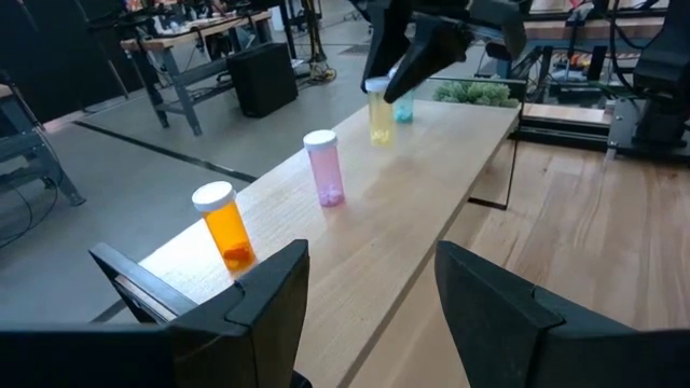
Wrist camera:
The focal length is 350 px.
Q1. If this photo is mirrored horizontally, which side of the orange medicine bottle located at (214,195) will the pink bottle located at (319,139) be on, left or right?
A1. Left

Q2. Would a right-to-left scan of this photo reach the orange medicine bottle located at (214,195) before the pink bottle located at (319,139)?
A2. No

